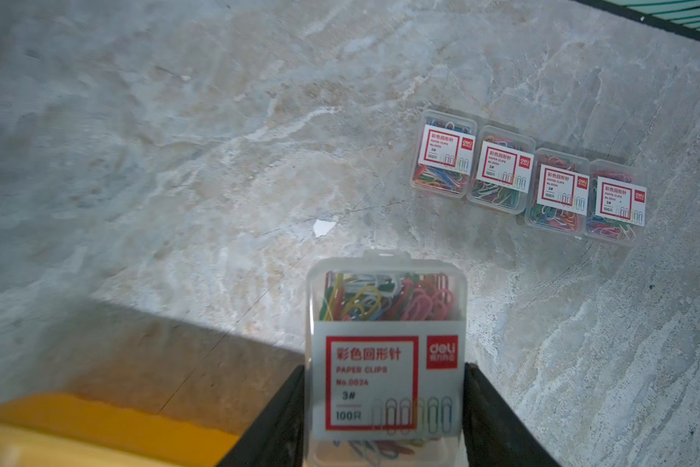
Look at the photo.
Question: Looking at the image, is the paper clips at (503, 169) situated on the gripper's left or right?
Answer: right

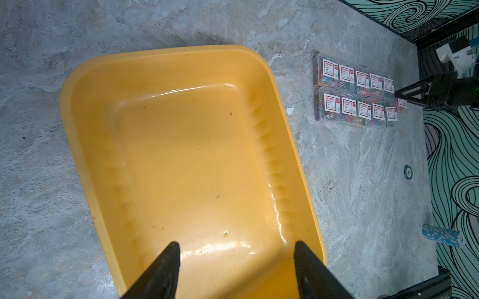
Question: Looking at the image, is the yellow storage box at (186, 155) situated on the gripper's left or right?
Answer: left

